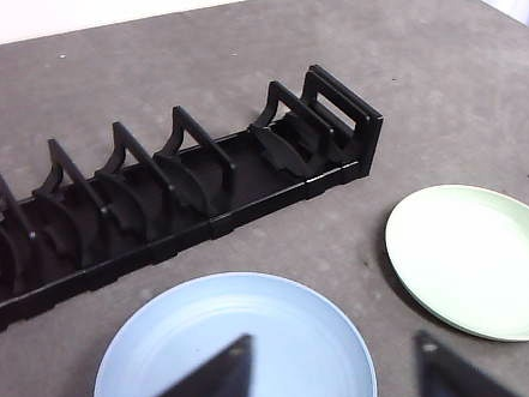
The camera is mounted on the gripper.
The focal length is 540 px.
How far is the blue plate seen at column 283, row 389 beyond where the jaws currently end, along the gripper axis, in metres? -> 0.237 m.
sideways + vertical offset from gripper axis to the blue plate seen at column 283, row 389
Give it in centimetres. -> Shift 3.9 cm to the left and 18.1 cm down.
